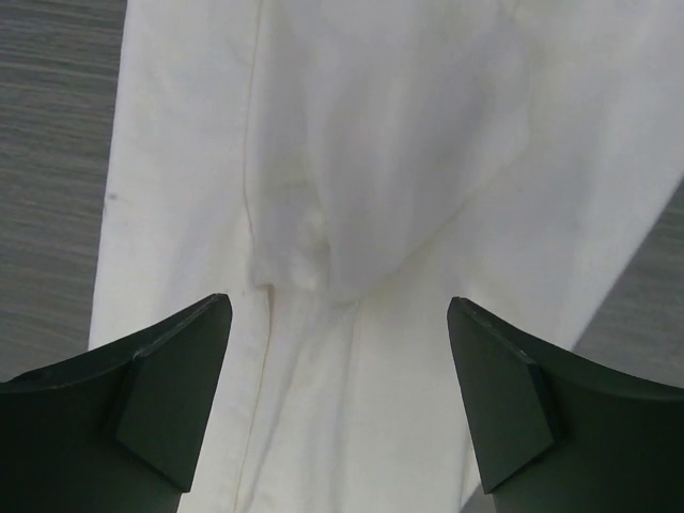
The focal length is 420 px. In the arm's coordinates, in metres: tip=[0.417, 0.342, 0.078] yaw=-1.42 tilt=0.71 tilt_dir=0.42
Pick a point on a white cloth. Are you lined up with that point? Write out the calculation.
White cloth: pixel (347, 165)
Spot straight below the gripper: (362, 273)
Error right in the picture: about -0.007 m
Error up in the picture: about 0.051 m
Picture right, in the arm's axes = (cos(yaw), sin(yaw)) = (cos(-1.42), sin(-1.42)) = (0.150, -0.989)
Picture up, in the arm's axes = (-sin(yaw), cos(yaw)) = (0.989, 0.150)
Move = error right * picture right + error up * picture up = -0.007 * (0.150, -0.989) + 0.051 * (0.989, 0.150) = (0.049, 0.015) m
Goal = tip + move = (0.417, 0.342) + (0.049, 0.015) = (0.466, 0.357) m
Distance to move = sqrt(0.049^2 + 0.015^2) = 0.051 m
Lined up (within 0.02 m)? 0.051 >= 0.02, so no
